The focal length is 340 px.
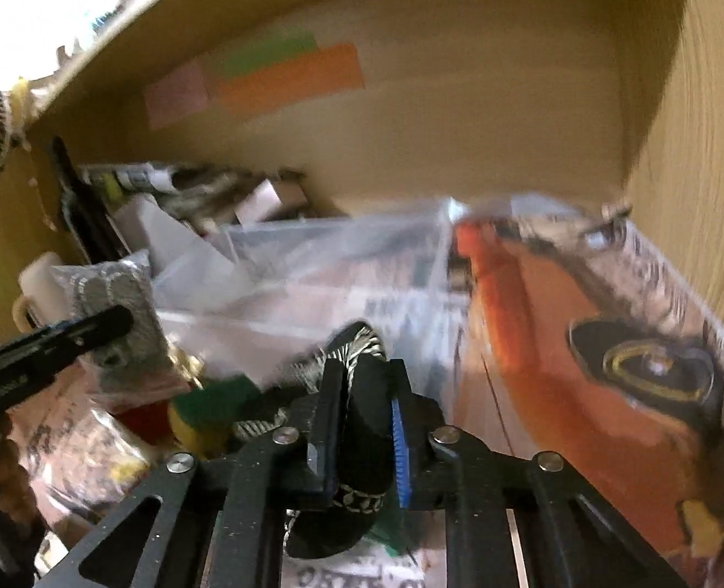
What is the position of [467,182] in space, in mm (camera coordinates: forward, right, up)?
(387, 129, 136)

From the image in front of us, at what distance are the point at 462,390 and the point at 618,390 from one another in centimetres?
11.2

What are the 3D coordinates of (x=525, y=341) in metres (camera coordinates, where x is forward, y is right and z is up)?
(0.241, 0.127, -0.037)

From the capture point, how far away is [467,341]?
10.16 inches

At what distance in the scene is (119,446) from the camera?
20.8cm

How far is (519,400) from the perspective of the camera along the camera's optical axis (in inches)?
7.73

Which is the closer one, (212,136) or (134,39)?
(134,39)

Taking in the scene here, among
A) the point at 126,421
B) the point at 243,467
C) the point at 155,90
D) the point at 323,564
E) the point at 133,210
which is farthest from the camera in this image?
the point at 155,90

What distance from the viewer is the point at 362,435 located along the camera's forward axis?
0.092 metres

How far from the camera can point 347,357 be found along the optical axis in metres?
0.123

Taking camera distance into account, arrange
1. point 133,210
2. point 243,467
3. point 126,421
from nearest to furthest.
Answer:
point 243,467 < point 126,421 < point 133,210

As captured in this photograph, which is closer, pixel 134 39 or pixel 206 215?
pixel 134 39

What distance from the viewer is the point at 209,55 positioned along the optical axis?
36.4 cm

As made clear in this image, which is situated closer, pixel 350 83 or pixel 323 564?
pixel 323 564

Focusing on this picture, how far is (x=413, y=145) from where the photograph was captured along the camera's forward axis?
381 mm

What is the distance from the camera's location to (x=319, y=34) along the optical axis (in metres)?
0.322

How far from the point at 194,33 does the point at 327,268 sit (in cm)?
34.7

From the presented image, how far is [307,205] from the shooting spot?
46.4 cm

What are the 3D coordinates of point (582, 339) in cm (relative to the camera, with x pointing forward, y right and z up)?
(22.5, 17.2, -3.6)

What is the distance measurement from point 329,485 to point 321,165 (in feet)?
1.395

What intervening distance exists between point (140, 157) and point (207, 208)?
10.94 inches

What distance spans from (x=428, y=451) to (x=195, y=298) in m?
0.308

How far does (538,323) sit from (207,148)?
0.505 meters
